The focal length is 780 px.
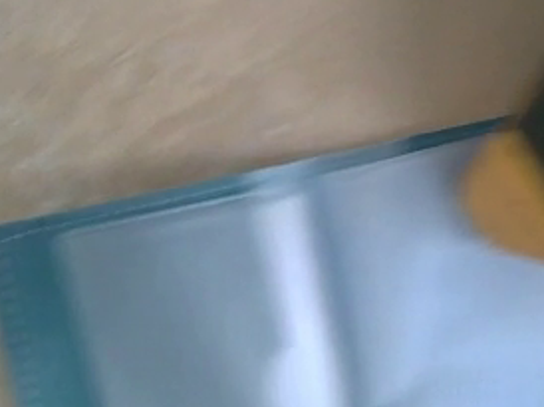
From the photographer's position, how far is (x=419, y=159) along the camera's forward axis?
0.199 meters

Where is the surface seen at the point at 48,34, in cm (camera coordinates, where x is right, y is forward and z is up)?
(-5.2, 18.8, 4.0)

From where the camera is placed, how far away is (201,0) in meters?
0.193

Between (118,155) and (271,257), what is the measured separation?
44 mm

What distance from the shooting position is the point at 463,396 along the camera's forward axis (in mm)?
196

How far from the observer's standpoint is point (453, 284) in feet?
0.652

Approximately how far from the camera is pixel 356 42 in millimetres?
198

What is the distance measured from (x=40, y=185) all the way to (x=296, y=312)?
6.7 cm

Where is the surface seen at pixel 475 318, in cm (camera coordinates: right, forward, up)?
(5.3, 19.9, -3.0)

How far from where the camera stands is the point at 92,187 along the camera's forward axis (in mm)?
187

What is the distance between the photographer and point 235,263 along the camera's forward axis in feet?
0.628

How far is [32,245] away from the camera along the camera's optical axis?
18.5 cm

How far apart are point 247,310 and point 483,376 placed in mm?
64

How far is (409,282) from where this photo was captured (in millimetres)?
197

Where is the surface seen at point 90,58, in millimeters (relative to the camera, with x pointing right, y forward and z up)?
(-42, 189, 34)

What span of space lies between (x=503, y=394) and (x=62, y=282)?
113 millimetres

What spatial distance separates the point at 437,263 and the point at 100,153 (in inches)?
3.47

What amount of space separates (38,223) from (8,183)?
0.011 m
